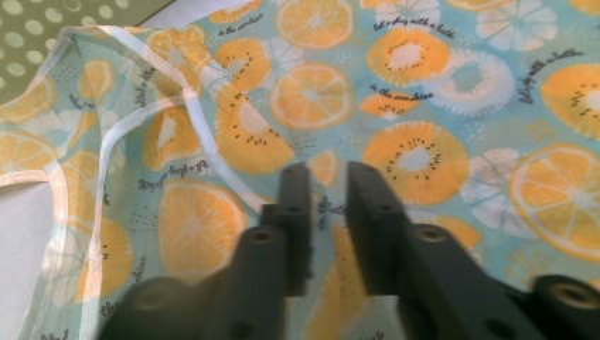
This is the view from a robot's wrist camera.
what is distance of the orange-print bag located at column 396, row 106 to the camera
(Unit: centimeters) Tell me briefly.
Answer:
It's 16.8 cm away.
How far does the camera sit from the spot at pixel column 95, row 200 in centimeters? Tell me briefly.
Answer:
16.4 cm from the camera.
What is the depth separation between the spot at pixel column 354, row 159 and the spot at pixel column 207, row 40, the farther of the two in centimeters? Tell me briefly.
Answer:
Estimated 6.2 cm.
Could you work out the distance between the orange-print bag located at column 396, row 106 and the spot at pixel column 466, row 200 in centimeters? Tell me briefly.
Answer:
My estimate is 6.1 cm.
